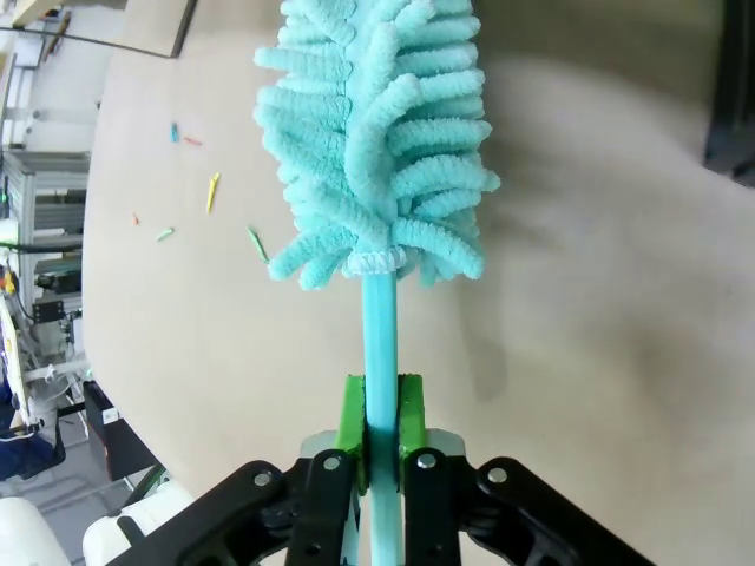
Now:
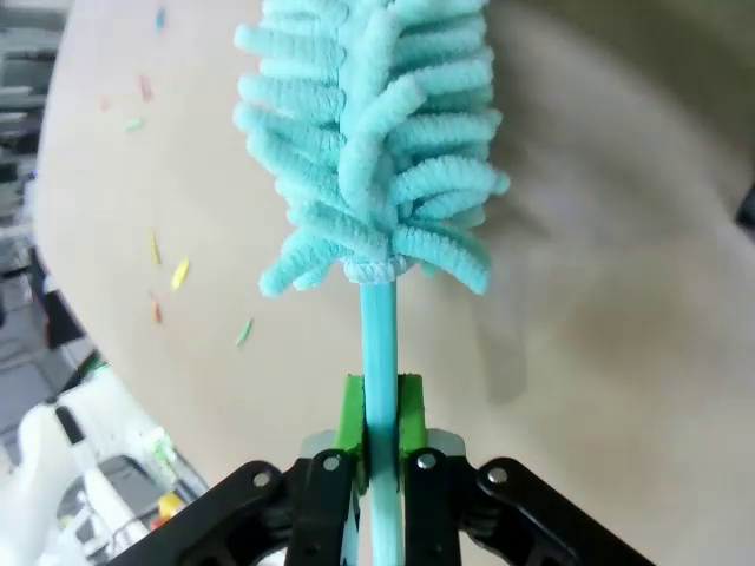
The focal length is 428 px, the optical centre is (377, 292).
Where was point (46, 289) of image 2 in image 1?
[103, 422]
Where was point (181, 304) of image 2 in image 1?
[228, 394]
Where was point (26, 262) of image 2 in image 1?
[79, 398]
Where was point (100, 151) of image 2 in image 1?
[138, 264]
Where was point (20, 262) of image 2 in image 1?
[72, 399]
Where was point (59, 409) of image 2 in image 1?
[120, 520]
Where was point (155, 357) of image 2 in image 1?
[209, 453]
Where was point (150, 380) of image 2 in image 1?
[207, 477]
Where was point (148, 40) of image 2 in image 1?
[167, 156]
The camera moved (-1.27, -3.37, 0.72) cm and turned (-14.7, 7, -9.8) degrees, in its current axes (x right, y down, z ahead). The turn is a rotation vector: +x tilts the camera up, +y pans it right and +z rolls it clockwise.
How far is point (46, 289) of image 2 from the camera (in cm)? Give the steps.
Match in image 1: (103, 422)
Lens distortion: too large to triangulate
Depth: about 139.4 cm
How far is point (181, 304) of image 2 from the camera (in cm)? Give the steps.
Match in image 1: (228, 394)
Lens distortion: too large to triangulate
Depth: about 30.2 cm
